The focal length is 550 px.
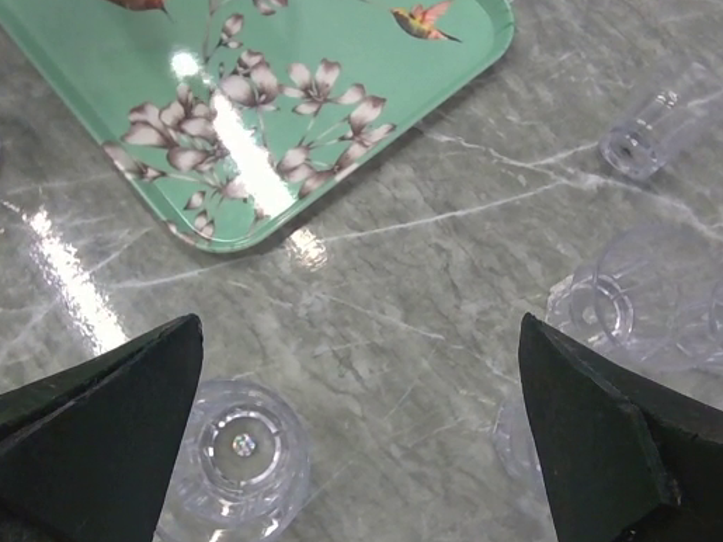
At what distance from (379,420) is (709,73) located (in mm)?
389

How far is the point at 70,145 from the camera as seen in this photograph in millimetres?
388

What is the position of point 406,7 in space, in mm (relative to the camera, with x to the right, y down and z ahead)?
(35, -206, 426)

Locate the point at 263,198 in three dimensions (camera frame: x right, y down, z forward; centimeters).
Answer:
(-6.8, -5.0, 38.6)

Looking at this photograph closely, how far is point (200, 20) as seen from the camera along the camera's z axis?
16.11 inches

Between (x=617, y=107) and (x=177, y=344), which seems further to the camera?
(x=617, y=107)

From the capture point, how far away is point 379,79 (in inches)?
16.22

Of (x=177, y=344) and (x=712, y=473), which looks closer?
(x=712, y=473)

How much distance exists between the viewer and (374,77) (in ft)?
1.351

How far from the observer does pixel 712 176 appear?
16.70 inches

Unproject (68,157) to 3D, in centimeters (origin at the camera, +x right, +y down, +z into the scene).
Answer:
(-20.4, -7.8, 38.6)

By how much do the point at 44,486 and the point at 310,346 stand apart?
292 mm

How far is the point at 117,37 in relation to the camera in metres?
0.402

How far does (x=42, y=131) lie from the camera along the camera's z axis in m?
0.388

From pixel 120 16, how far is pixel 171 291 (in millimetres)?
210

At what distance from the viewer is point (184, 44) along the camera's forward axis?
1.327ft

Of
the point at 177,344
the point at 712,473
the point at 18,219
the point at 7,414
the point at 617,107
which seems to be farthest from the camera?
the point at 617,107

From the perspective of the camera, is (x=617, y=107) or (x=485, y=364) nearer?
(x=485, y=364)

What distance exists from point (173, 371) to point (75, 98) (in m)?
0.329

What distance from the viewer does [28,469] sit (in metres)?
0.078

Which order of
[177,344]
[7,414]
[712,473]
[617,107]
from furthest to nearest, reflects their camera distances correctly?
[617,107], [177,344], [7,414], [712,473]

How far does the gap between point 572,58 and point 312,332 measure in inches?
11.80

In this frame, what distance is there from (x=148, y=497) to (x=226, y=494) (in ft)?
0.831
